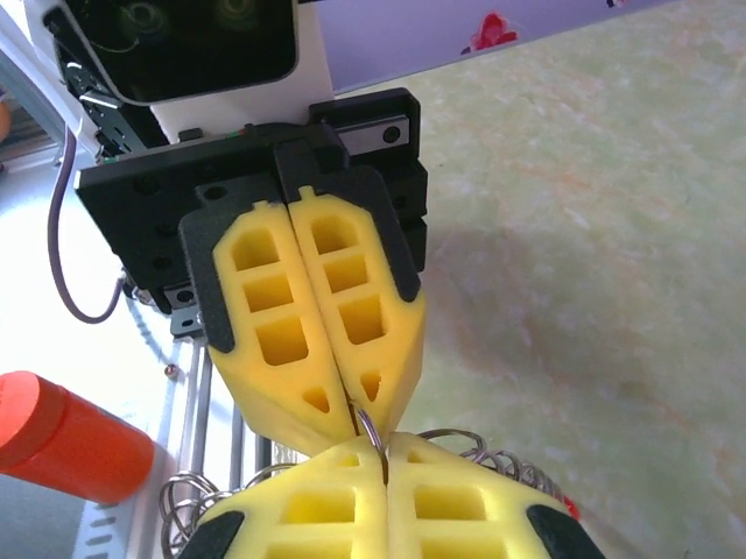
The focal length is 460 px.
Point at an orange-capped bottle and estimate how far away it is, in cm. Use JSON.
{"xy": [61, 443], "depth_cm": 25.6}
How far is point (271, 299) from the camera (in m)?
0.11
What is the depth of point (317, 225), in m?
0.11
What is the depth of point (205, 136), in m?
0.15
